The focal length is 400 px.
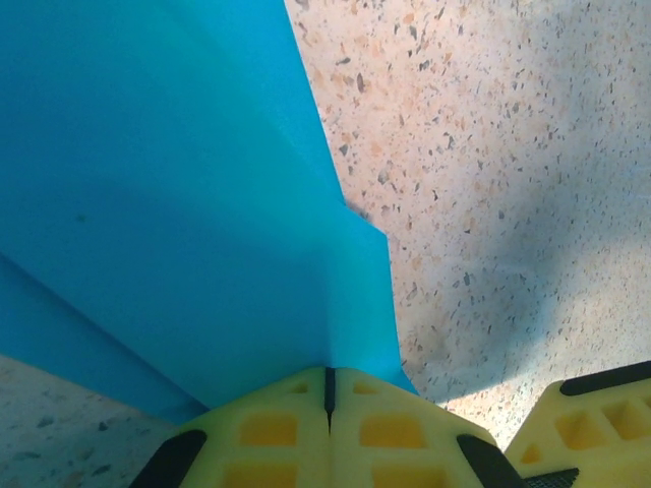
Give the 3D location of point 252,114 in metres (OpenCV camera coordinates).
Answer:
(-0.013, -0.023, 0.070)

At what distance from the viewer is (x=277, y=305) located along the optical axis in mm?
81

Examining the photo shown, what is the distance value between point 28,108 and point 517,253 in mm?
148

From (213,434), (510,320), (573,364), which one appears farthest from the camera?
(573,364)

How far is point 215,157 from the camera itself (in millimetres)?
67

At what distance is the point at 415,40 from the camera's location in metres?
0.094

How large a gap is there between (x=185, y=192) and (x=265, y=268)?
0.021 metres

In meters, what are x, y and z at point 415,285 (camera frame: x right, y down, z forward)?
(0.025, 0.012, 0.112)

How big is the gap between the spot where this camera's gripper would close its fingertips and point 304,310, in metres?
0.022

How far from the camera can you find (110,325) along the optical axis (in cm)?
6.2

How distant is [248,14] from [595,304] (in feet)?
0.766

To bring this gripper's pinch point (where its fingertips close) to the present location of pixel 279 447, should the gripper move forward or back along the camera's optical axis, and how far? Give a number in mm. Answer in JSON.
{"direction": "back", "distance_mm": 34}

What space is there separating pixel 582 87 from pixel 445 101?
0.297 ft

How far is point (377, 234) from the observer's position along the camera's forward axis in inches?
3.75

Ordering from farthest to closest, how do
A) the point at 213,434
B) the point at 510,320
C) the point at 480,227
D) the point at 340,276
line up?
the point at 510,320 → the point at 480,227 → the point at 340,276 → the point at 213,434

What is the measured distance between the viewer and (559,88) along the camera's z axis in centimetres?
14.4

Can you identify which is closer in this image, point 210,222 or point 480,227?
point 210,222

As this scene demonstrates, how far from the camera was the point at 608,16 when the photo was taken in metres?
0.159

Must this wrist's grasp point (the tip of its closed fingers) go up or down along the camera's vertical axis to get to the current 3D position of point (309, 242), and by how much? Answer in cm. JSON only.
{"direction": "up", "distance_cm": 3.4}

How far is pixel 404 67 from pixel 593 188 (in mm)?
140

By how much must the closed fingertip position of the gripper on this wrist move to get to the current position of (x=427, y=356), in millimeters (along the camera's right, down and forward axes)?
(30, 1, 29)

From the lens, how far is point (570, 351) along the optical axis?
0.673 feet

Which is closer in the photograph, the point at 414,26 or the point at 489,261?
the point at 414,26

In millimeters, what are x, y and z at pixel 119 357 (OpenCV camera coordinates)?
(-34, 19, 65)

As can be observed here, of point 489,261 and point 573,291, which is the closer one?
point 489,261

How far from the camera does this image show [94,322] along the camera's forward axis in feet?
0.200

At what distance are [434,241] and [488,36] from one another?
61 millimetres
